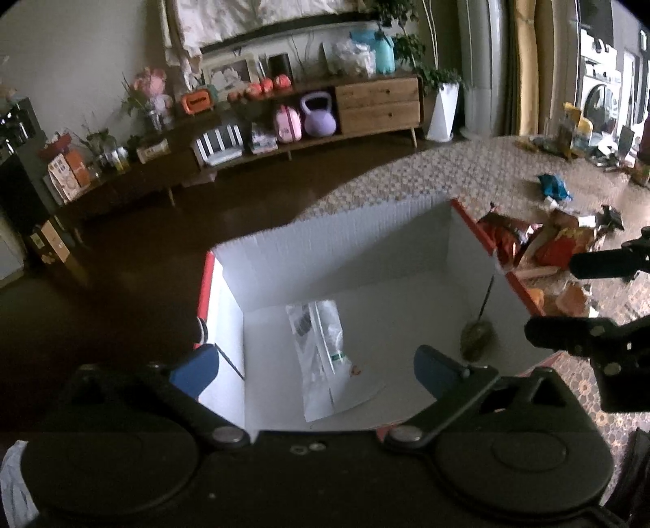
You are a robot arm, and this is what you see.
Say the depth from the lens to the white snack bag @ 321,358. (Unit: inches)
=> 11.2 inches
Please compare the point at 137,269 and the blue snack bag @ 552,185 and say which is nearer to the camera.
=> the blue snack bag @ 552,185
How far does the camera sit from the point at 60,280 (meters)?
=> 1.485 meters
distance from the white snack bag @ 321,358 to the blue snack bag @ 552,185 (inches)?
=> 21.0 inches
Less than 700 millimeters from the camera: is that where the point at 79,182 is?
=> no
